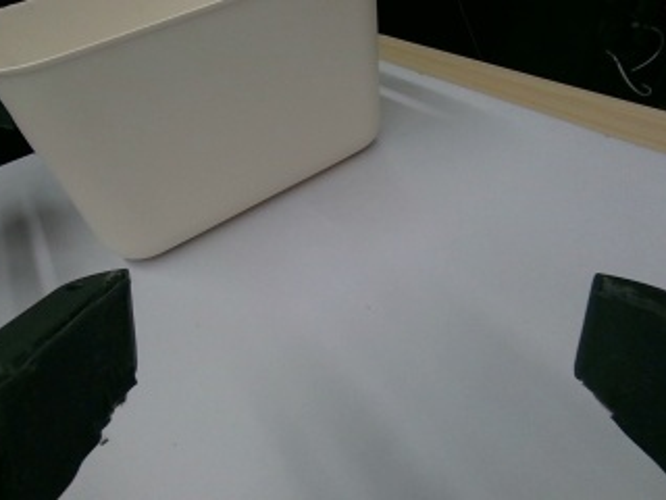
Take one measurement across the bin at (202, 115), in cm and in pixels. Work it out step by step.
True size ~ 24.5 cm
Opposite edges: (21, 130), (377, 130)
Size in pixels = 377 - 21 = 356 px
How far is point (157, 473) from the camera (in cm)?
21.3
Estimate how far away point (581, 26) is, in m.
1.17
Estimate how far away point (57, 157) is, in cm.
25.6
